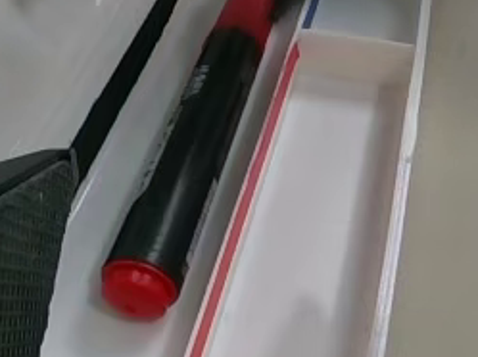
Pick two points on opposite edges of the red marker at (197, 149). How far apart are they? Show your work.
Actual span ≈ 1.7 cm
Edges: (164, 136), (224, 161)
Span in the image = √((224 - 164)² + (161 - 136)²) = 65 px
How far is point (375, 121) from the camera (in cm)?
23.0
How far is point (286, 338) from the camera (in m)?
0.18
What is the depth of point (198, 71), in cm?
22.3
